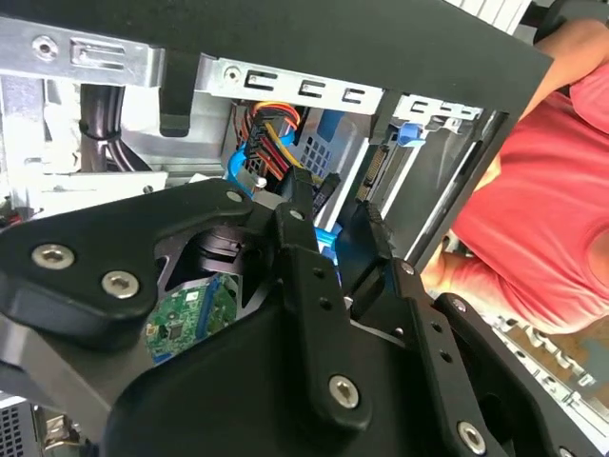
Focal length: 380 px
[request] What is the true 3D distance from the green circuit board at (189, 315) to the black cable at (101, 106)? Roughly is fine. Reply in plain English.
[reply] It's about 34cm.
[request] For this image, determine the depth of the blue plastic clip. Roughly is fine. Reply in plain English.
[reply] That's 21cm.
